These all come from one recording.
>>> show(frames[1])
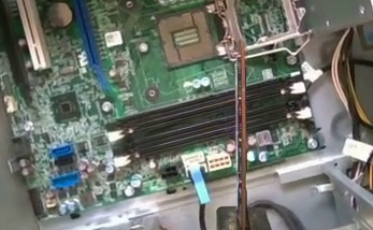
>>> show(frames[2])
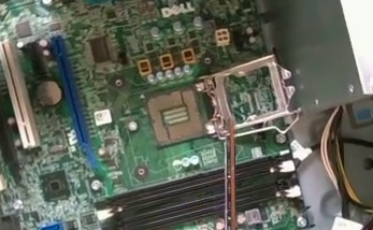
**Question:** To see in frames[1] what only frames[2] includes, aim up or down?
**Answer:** up

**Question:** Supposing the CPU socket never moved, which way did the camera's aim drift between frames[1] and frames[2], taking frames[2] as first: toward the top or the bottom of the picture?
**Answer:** the bottom

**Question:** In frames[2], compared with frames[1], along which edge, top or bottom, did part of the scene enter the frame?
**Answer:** top

